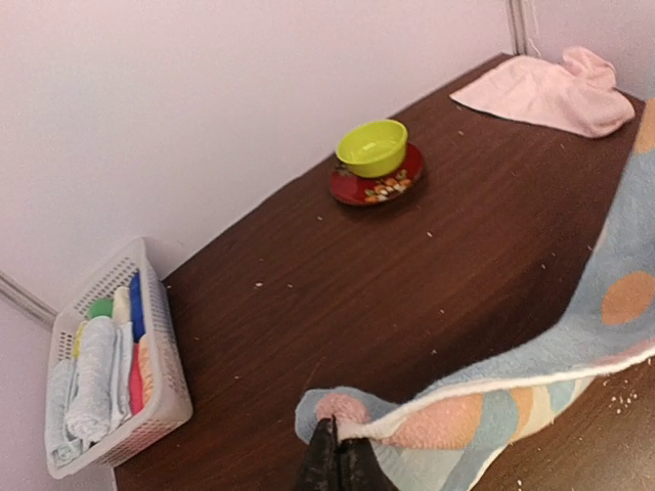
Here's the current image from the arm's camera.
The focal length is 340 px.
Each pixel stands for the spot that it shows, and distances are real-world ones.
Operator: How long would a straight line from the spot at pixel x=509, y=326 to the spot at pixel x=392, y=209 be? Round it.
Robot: 0.24 meters
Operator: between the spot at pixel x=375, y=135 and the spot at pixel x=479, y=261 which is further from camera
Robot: the spot at pixel x=375, y=135
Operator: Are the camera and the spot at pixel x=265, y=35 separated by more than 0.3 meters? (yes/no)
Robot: yes
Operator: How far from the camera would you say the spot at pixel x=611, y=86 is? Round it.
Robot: 0.44 meters
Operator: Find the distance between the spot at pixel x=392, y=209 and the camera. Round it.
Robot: 0.49 meters
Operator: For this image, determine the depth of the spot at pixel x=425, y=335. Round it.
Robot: 0.36 meters
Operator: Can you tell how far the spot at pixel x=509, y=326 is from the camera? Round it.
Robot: 0.32 meters
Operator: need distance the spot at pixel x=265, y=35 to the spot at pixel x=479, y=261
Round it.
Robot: 0.45 meters
